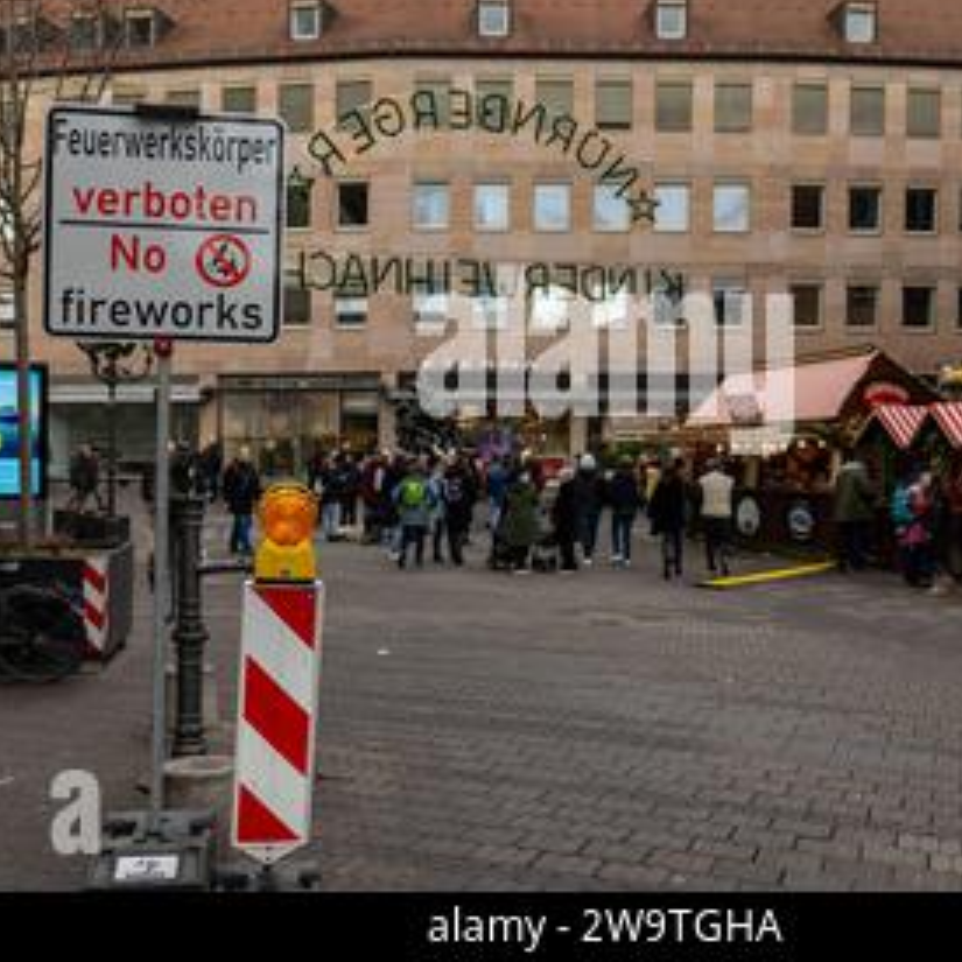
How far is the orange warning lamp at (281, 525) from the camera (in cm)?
546.9
